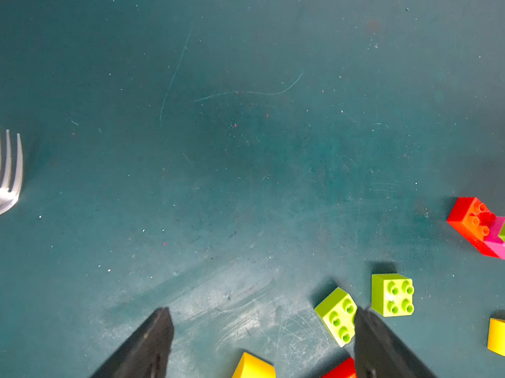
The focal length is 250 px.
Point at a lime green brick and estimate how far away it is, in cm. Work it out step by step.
Pixel: (335, 309)
Edges: (326, 326), (356, 306)
Apparent size = sqrt((356 - 326)**2 + (326 - 306)**2) = 36 px
True size ~ 3.2 cm
Depth = focal length * true size / apparent size = 250 * 3.2 / 36 = 22.2 cm
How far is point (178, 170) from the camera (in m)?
0.22
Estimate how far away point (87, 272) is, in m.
0.20
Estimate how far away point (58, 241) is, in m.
0.19
